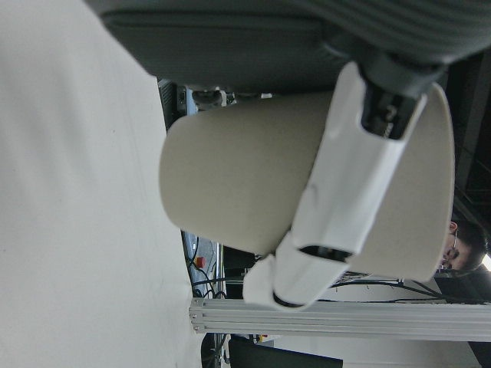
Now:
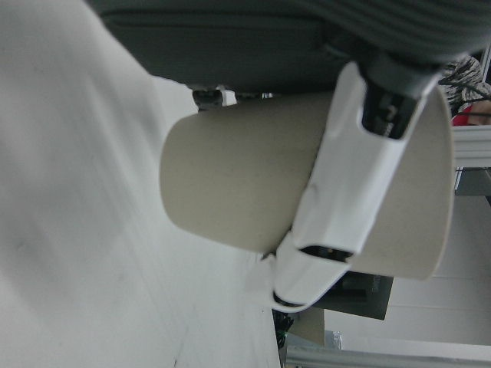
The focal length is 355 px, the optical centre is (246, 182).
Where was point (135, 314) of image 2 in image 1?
out of view
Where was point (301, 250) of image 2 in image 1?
on the gripper
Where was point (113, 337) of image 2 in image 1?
out of view
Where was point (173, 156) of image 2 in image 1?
moved
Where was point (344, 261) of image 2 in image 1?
on the gripper
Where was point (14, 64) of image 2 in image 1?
out of view
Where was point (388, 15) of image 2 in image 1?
on the gripper
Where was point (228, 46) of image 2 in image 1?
on the gripper
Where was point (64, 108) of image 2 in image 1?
out of view
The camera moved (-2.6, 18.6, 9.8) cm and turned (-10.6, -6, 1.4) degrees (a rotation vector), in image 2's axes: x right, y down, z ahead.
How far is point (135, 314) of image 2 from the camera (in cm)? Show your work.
Same point in image 1: out of view, so can't triangulate
Estimated depth: about 26.7 cm
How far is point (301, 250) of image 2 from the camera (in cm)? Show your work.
Same point in image 1: it moves with the camera, so can't triangulate
Estimated depth: about 10.2 cm
